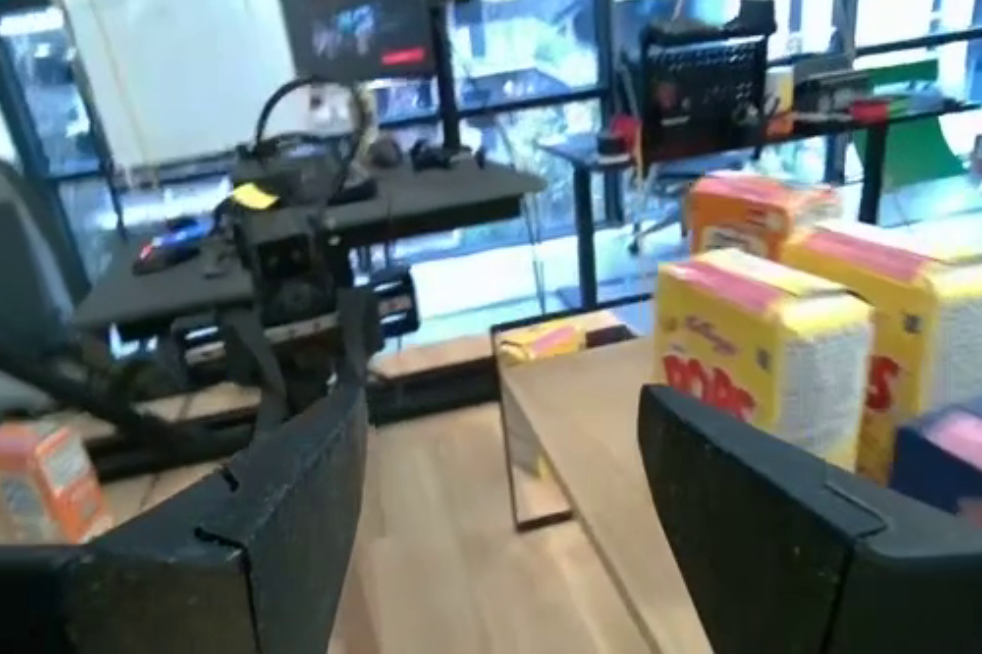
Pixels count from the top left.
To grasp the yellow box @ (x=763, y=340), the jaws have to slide right.
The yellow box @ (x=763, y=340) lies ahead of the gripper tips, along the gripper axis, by one hundred five millimetres.
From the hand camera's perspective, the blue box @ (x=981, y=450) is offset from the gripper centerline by twenty-four millimetres down.
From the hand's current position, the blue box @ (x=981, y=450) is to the right.
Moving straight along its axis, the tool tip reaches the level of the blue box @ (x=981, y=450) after twenty-three millimetres.
